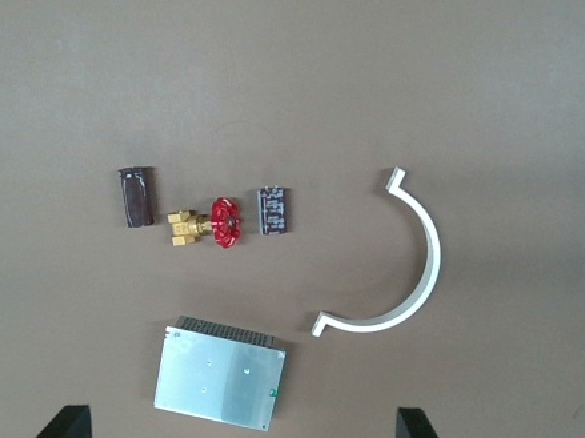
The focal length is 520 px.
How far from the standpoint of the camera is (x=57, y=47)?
1.750 feet

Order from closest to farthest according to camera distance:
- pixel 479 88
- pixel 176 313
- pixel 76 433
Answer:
pixel 76 433 < pixel 479 88 < pixel 176 313

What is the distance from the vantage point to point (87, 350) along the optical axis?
0.586 m

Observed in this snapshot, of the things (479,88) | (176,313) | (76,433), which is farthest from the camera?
(176,313)

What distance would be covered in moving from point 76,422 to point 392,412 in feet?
1.695

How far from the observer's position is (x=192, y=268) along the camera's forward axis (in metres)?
0.569

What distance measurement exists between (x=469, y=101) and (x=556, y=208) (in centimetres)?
14.7

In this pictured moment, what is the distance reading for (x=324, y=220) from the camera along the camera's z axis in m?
0.558

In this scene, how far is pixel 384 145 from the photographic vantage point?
0.545 m

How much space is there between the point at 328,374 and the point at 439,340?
0.428 feet

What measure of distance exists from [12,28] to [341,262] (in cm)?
42.4

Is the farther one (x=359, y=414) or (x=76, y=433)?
(x=359, y=414)

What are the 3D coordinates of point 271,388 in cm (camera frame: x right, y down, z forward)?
(-2.3, 18.2, 54.8)

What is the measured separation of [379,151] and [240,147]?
0.476ft

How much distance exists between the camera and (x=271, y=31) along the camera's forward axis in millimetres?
529

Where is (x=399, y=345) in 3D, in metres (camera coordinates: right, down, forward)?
(0.120, 0.143, 0.579)

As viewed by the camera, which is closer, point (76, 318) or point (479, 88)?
point (479, 88)

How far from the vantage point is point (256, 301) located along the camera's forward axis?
0.574 meters

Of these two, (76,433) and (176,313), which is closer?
(76,433)

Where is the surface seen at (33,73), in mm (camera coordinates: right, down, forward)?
(-272, -152, 538)

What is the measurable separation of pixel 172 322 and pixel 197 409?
0.327ft

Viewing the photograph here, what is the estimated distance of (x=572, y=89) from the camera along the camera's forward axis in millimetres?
534

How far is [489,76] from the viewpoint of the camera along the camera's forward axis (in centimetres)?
53.3
